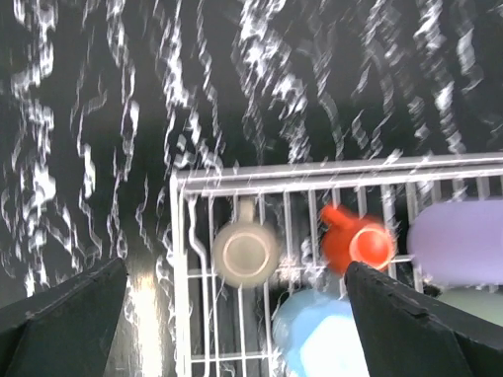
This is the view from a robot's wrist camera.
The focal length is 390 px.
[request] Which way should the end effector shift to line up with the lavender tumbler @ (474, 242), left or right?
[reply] Right
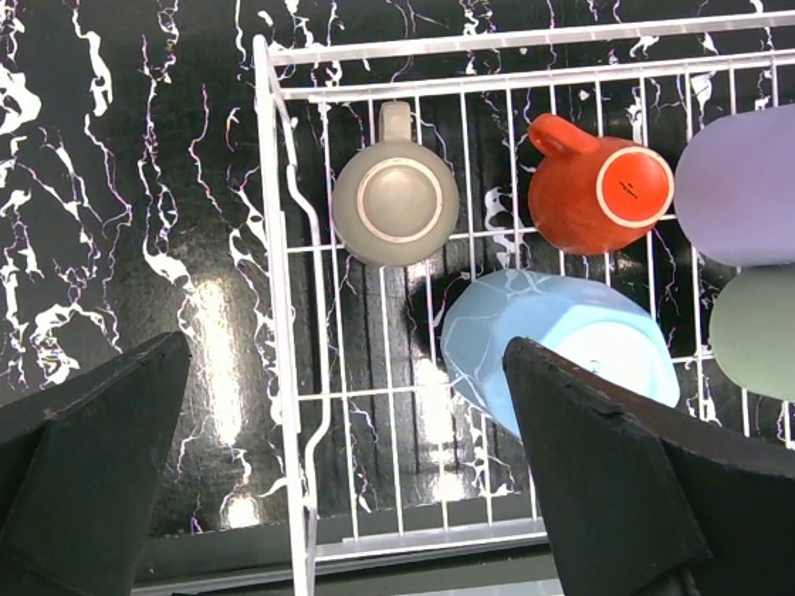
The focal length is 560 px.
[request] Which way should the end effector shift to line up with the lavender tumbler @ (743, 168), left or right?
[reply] Right
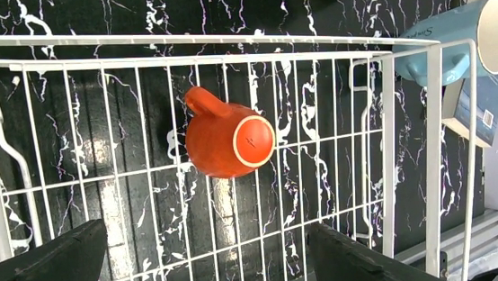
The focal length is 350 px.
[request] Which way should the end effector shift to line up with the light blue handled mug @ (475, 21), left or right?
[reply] Right
